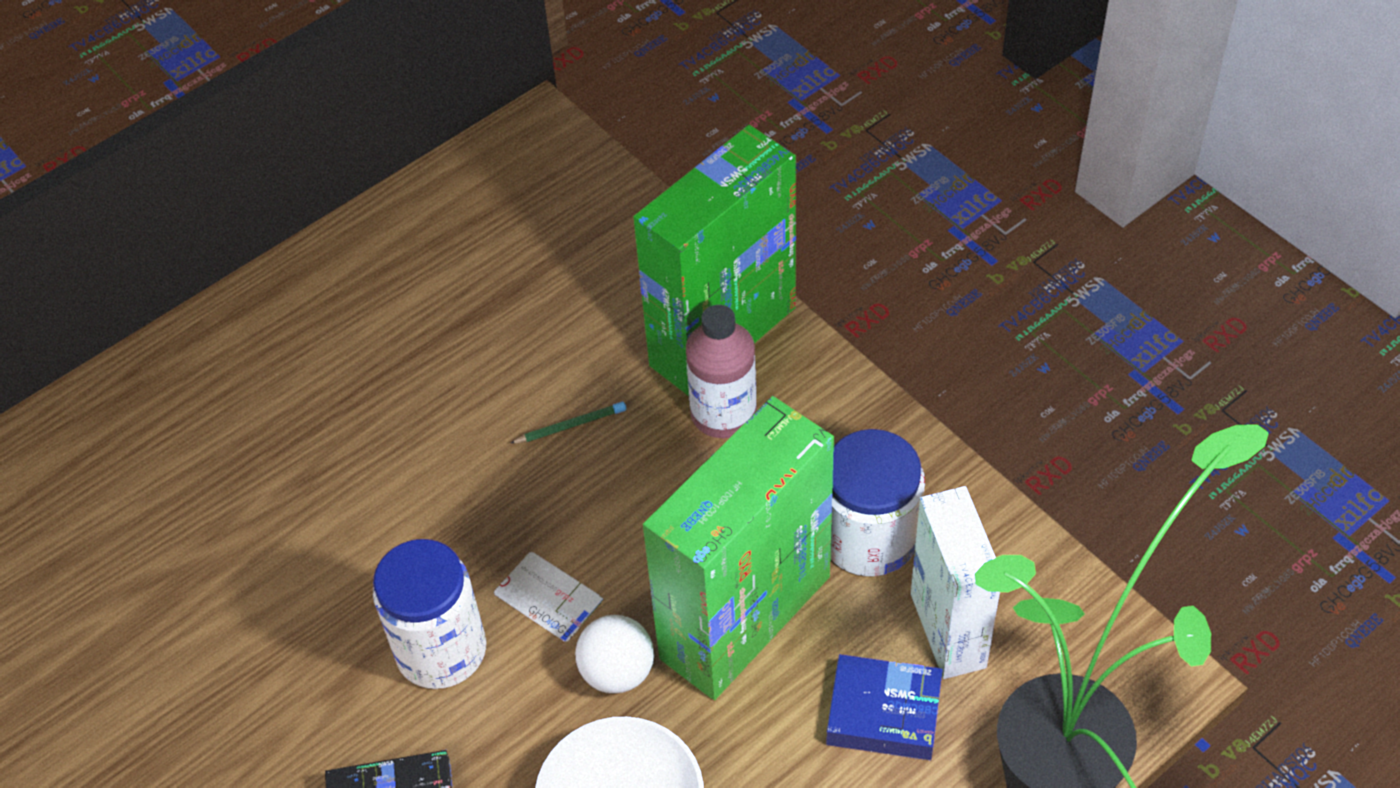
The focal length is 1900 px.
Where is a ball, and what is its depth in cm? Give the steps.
Pixel: (614, 654)
Edges: (615, 615), (615, 692)
Size in the image = 692 - 615 = 77 px
True size: about 6.5 cm
Distance from the camera = focal length * true size / size in the image = 1900 * 6.5 / 77 = 160.4 cm
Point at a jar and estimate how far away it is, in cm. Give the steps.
Pixel: (874, 502)
Edges: (875, 575), (879, 430)
Size in the image = sqrt((879 - 875)^2 + (575 - 430)^2) = 145 px
True size: about 13.3 cm
Distance from the camera = focal length * true size / size in the image = 1900 * 13.3 / 145 = 174.3 cm
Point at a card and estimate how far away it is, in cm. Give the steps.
Pixel: (548, 596)
Edges: (512, 571), (585, 620)
Size in the image = sqrt((585 - 512)^2 + (620 - 571)^2) = 88 px
True size: about 8.3 cm
Distance from the camera = focal length * true size / size in the image = 1900 * 8.3 / 88 = 179.2 cm
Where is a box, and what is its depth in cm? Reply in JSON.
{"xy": [951, 582], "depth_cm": 152.7}
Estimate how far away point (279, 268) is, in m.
1.948
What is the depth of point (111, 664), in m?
1.688
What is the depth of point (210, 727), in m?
1.647
